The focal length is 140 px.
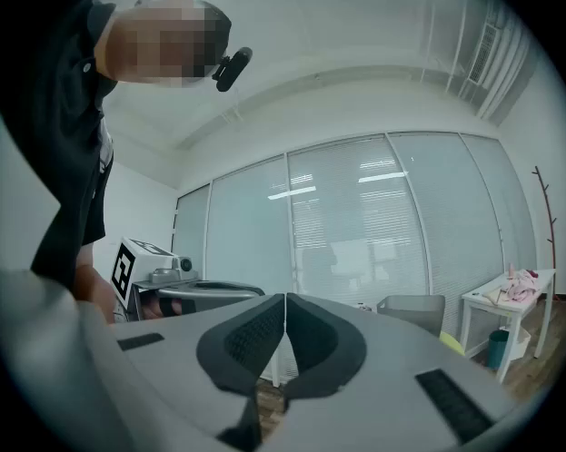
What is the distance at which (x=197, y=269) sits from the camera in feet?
4.994

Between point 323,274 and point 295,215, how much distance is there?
1.823 ft

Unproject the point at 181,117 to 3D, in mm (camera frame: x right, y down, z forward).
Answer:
(-1627, -1727, 1543)

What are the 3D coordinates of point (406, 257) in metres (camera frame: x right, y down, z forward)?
(0.937, 0.240, 0.819)

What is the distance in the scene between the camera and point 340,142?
47.22 inches

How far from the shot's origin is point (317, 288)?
1.024 metres

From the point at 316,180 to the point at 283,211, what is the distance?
1.415 ft

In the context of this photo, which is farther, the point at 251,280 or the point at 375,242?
the point at 251,280

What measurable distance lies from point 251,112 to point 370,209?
2.240 m

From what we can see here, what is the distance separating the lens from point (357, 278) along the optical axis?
932 mm

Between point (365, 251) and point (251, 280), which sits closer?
point (365, 251)

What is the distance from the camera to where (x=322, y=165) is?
4.015ft

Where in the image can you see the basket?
(410,309)

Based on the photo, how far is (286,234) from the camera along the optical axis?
1.199 meters

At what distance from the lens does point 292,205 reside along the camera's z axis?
4.089 feet

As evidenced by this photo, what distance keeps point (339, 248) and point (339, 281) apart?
0.263 m

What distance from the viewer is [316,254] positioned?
3.553 ft
